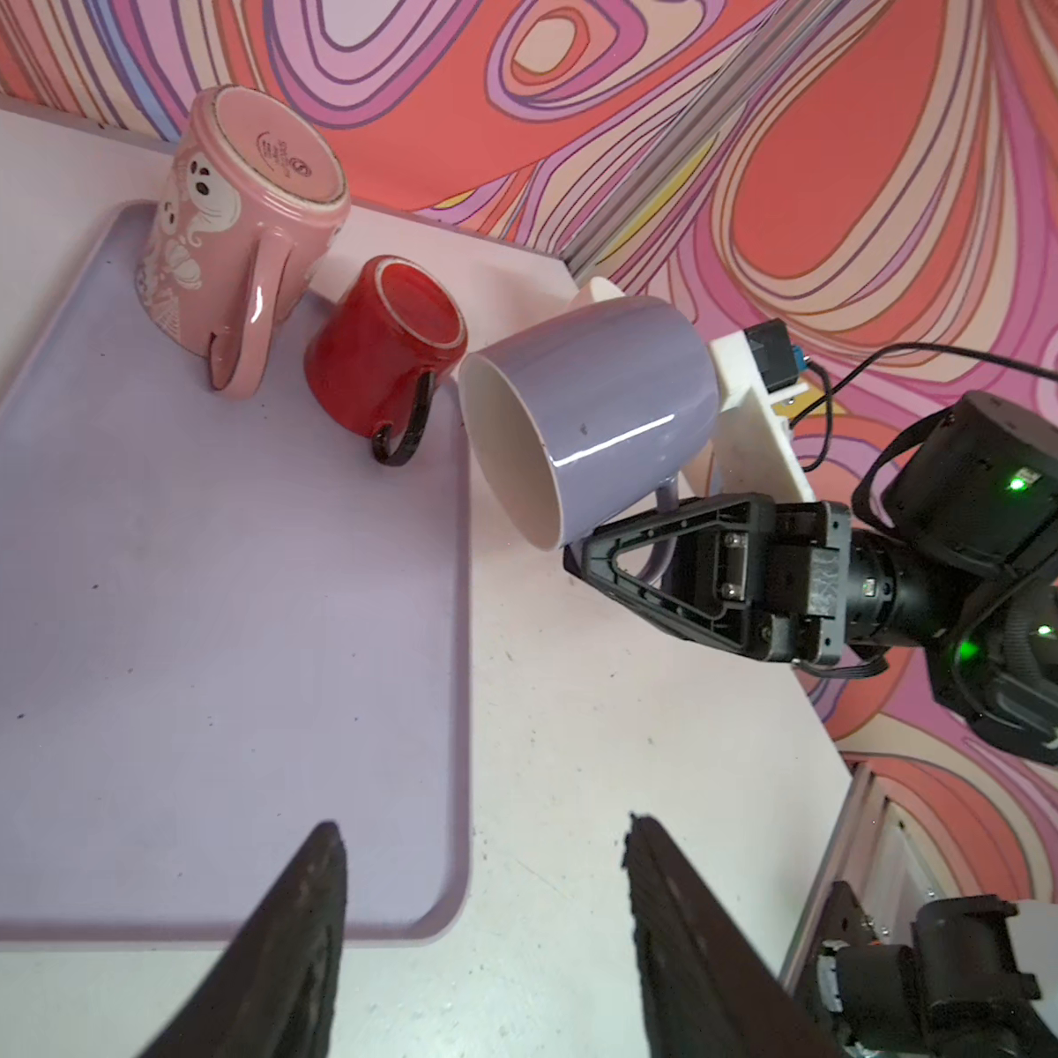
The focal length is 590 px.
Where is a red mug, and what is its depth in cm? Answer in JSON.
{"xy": [382, 358], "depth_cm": 37.7}
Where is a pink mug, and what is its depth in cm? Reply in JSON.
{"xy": [232, 230], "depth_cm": 30.4}
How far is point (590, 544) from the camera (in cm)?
25.9
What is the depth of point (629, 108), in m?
0.681
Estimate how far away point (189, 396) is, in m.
0.349
